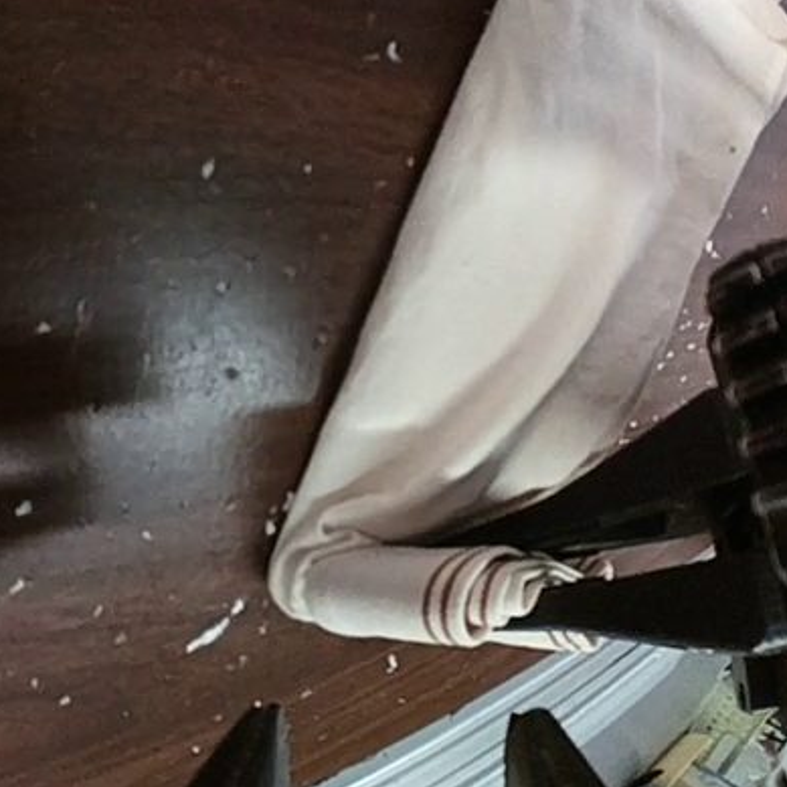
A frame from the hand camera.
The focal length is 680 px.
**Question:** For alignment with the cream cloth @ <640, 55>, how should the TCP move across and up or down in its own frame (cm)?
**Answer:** Shift 5.7 centimeters right and 10.0 centimeters up.

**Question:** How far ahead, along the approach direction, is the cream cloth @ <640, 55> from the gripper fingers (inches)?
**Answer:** Estimated 4.1 inches.

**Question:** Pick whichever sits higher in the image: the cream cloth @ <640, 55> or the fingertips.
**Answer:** The cream cloth @ <640, 55> is higher in the image.

